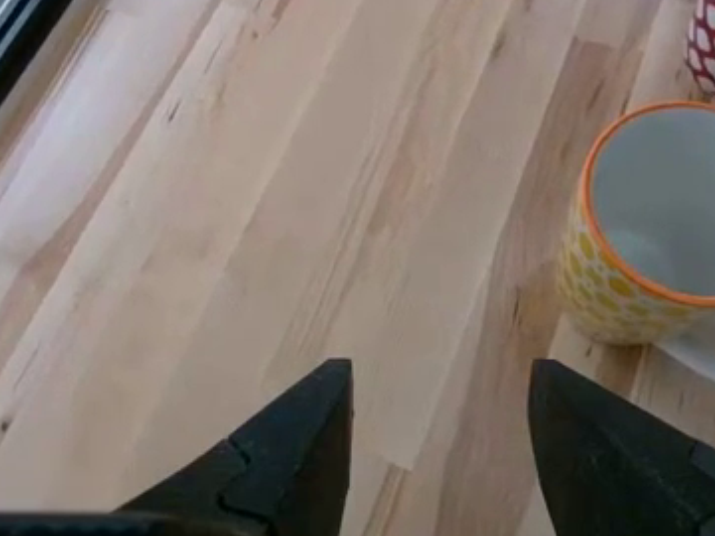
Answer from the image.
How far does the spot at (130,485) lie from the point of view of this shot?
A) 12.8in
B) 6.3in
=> A
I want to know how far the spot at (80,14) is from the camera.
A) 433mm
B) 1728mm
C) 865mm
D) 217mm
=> A
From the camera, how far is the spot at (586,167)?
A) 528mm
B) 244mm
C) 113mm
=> B
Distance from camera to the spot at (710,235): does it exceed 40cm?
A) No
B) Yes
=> A
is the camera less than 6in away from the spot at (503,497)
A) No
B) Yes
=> A
